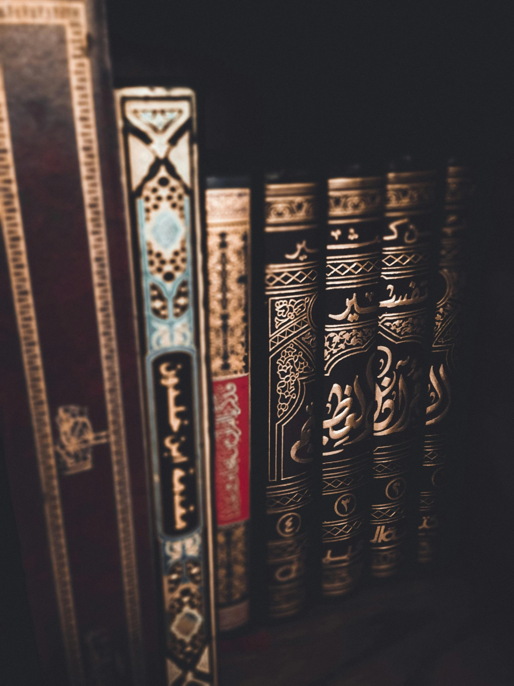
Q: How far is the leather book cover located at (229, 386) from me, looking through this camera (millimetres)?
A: 404
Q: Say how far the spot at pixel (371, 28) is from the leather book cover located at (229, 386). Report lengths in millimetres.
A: 247
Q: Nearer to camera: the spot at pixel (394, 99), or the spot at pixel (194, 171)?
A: spot at pixel (194, 171)
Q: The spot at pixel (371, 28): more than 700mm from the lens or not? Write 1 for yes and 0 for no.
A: 0
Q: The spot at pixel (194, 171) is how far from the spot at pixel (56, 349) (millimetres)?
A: 100
